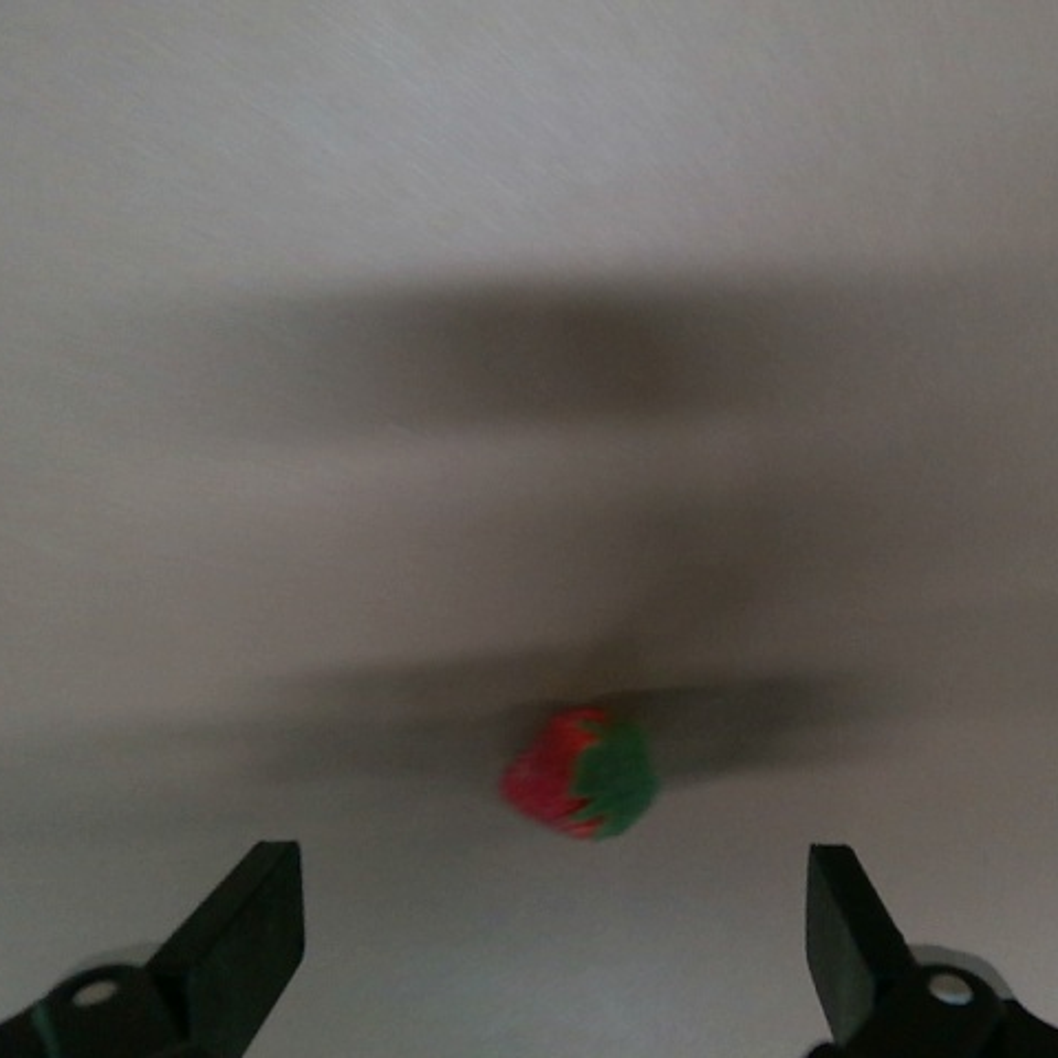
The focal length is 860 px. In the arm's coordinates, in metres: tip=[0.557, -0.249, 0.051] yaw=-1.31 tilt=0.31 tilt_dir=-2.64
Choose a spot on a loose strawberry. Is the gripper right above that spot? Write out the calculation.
Loose strawberry: at (580, 772)
Spot straight below the gripper: (553, 716)
Gap right in the image: about 0.005 m
Gap up in the image: about -0.007 m
Image right, in the arm's axes = (cos(yaw), sin(yaw)) = (cos(-1.31), sin(-1.31)) = (0.258, -0.966)
Image up, in the arm's axes = (-sin(yaw), cos(yaw)) = (0.966, 0.258)
Move = gap right * image right + gap up * image up = 0.005 * (0.258, -0.966) + (-0.007) * (0.966, 0.258) = (-0.005, -0.007) m
Target = tip + move = (0.557, -0.249) + (-0.005, -0.007) = (0.552, -0.256) m
Length of the move = sqrt((-0.005)^2 + (-0.007)^2) = 0.009 m
Lined up (within 0.02 m)? 0.009 < 0.02, so yes
